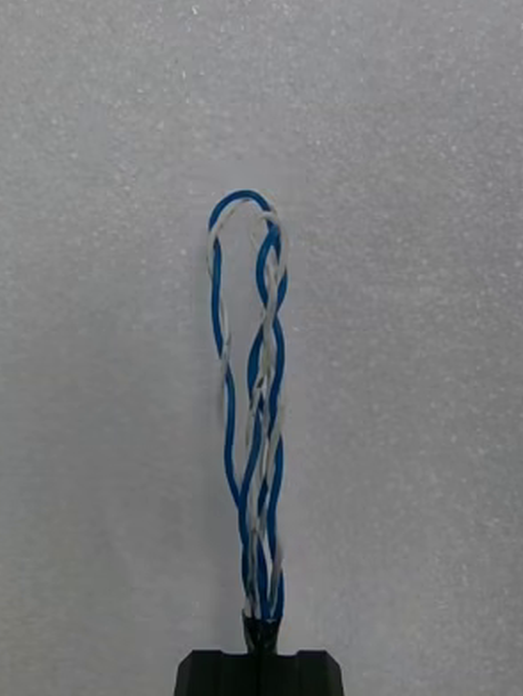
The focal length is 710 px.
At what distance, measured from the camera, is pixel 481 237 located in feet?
0.369

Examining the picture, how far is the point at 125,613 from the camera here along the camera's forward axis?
0.407ft

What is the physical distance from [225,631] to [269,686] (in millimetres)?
32

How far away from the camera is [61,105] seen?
4.27 inches

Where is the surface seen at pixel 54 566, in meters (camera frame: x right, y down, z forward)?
(-0.036, 0.038, 0.123)

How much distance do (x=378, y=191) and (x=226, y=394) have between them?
41 millimetres

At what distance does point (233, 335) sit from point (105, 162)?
34 mm

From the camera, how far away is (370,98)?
4.27 inches

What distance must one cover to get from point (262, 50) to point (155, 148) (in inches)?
0.88

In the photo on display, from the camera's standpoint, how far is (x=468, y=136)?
4.31 inches

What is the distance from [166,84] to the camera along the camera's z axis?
0.108 m

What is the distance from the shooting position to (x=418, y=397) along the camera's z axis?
0.117 metres

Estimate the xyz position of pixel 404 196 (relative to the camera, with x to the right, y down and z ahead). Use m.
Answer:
(0.023, -0.024, 0.111)

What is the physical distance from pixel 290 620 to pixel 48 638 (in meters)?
0.043

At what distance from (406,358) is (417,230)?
0.021m

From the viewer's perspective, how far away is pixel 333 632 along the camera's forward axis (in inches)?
4.91

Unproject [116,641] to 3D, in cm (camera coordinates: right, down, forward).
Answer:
(-2.6, 5.2, 12.5)

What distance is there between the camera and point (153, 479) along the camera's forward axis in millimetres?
120
